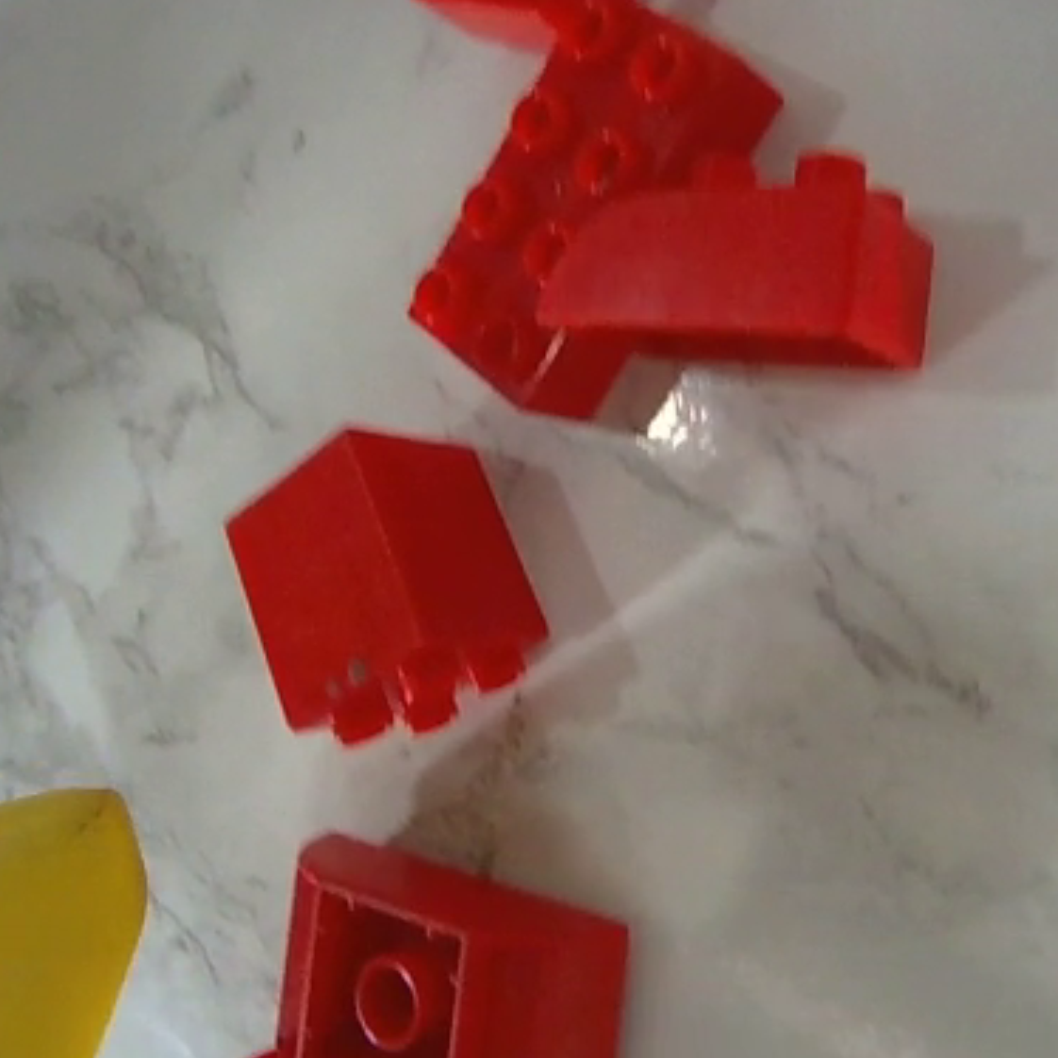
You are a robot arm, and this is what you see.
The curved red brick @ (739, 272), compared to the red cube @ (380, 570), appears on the right side in the image.
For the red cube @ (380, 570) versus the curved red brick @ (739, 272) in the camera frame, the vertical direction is down.
